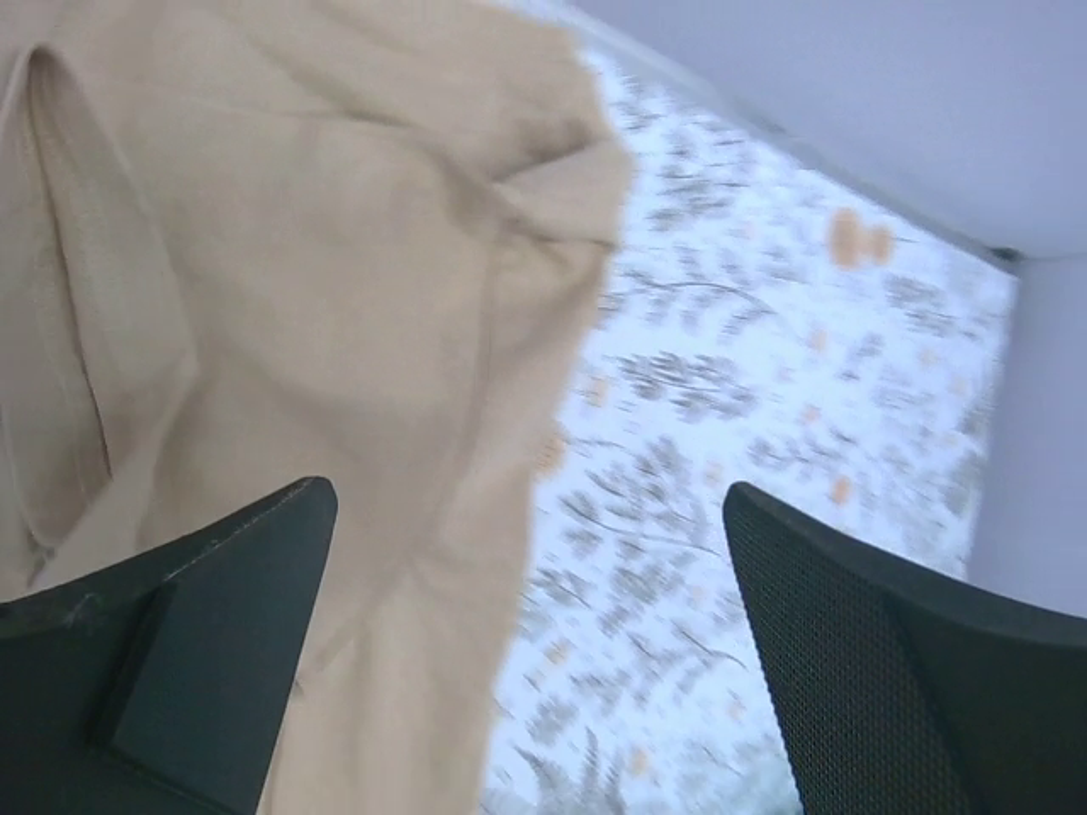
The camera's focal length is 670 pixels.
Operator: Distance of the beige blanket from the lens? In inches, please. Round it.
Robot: 9 inches.
